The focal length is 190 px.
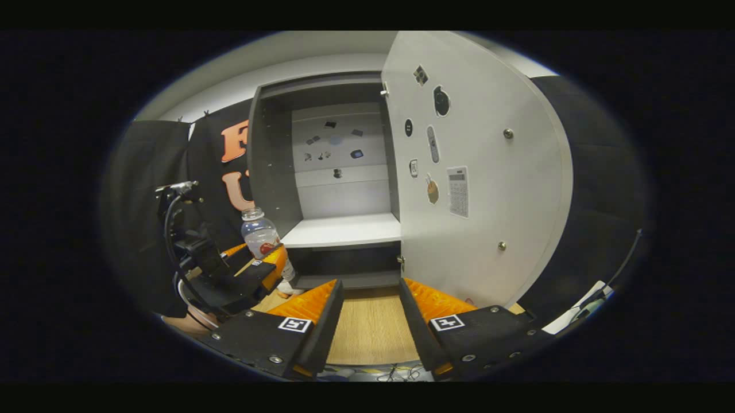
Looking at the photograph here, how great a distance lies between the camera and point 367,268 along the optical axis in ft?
2.221

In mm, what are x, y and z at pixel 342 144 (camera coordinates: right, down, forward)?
(-100, -292, 660)

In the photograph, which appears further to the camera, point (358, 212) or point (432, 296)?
point (358, 212)

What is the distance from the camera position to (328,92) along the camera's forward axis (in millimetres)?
444

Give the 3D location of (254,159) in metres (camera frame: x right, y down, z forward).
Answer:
(-0.309, -0.160, 0.405)

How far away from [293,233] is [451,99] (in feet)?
2.010

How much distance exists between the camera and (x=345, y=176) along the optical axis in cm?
70.8

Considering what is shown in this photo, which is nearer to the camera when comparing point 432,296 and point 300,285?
point 432,296

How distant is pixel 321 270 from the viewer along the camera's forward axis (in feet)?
2.227

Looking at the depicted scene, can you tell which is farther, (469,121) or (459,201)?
(459,201)

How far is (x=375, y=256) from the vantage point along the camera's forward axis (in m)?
0.776

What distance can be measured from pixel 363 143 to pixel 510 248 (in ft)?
2.172

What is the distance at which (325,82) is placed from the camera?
378 mm

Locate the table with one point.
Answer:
(370, 327)

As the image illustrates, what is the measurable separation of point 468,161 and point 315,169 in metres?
0.640

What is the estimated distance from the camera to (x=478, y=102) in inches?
3.94

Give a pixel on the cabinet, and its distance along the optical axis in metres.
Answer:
[321,166], 0.687 metres

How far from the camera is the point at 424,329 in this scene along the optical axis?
0.240 ft

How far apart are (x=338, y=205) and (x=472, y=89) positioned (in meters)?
0.696
